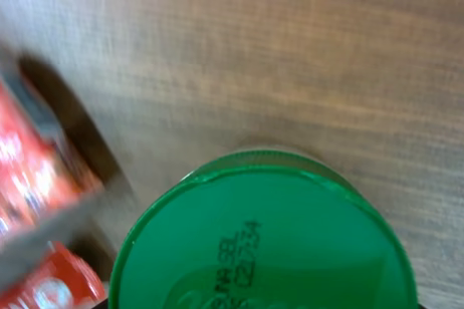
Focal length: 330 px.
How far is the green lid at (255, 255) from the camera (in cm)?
6.7
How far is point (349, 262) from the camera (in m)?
0.064
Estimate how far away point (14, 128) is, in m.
0.121
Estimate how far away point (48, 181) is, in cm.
12.5
